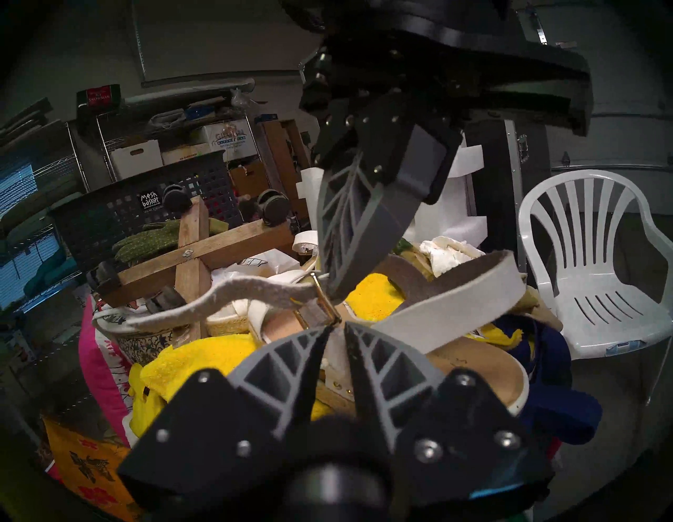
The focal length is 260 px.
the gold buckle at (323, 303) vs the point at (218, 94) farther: point at (218, 94)
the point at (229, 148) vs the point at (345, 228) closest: point at (345, 228)
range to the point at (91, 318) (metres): 0.6
